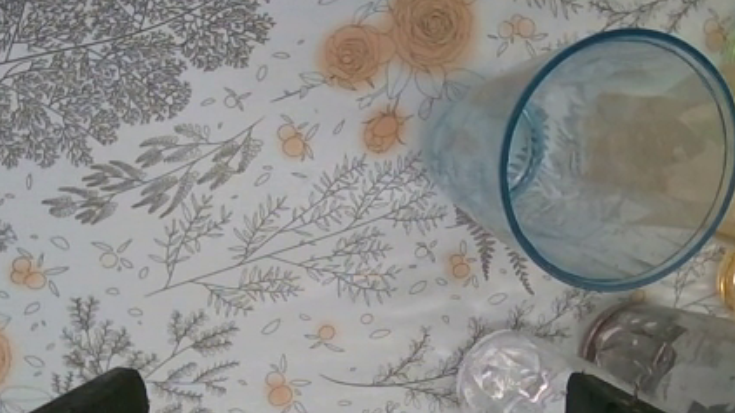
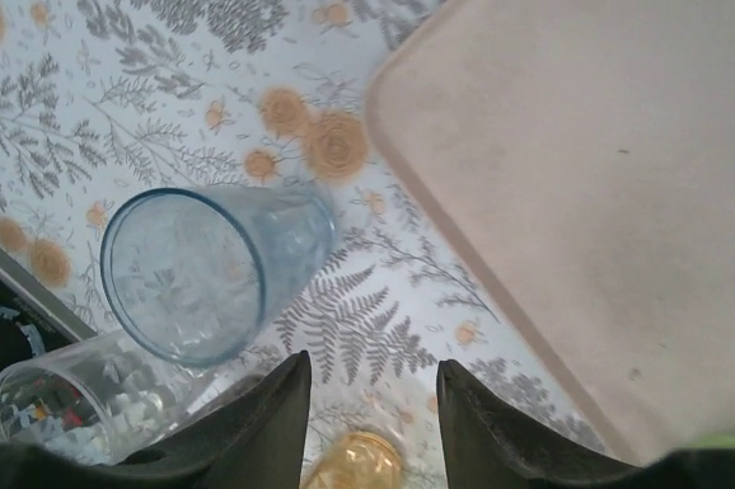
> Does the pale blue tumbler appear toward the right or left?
left
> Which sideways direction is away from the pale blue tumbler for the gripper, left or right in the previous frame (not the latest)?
left
